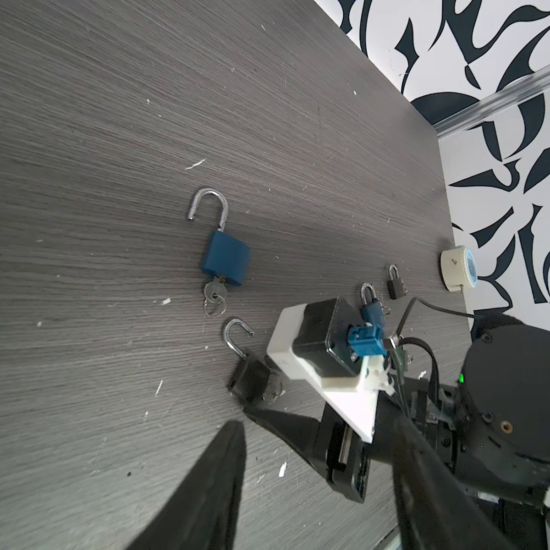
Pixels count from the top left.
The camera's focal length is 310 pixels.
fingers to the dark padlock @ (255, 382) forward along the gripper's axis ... 137 millimeters
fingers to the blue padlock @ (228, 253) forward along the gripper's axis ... 183 millimeters
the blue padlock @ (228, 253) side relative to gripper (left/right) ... left
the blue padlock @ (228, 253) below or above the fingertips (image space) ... above
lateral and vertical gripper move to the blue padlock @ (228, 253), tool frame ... left 72 millimeters, down 25 millimeters
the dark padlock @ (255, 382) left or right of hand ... left
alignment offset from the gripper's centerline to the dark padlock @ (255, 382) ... left 49 millimeters, down 122 millimeters
